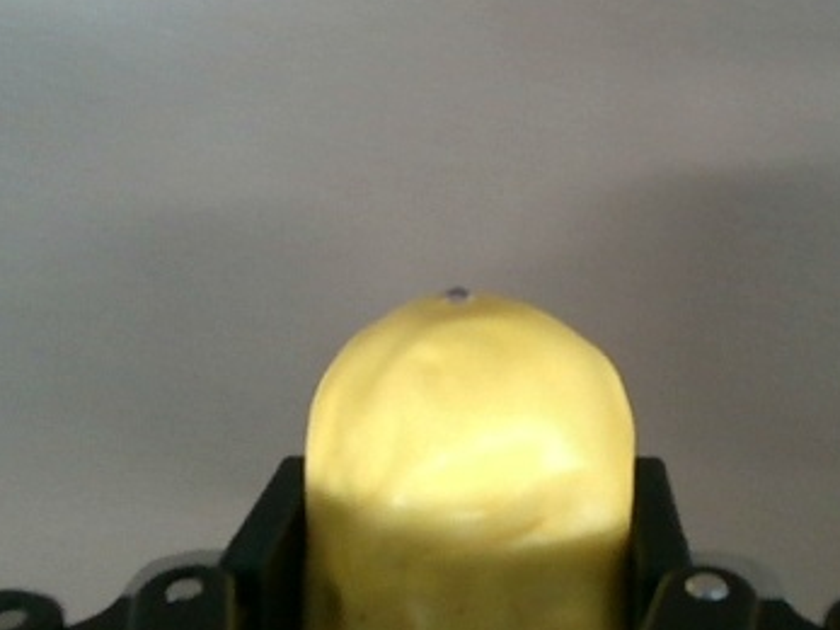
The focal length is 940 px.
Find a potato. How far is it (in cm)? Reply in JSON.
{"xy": [461, 510], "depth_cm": 12.0}
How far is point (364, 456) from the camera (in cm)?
12.5
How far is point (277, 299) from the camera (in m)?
0.241
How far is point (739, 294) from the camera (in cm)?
23.9
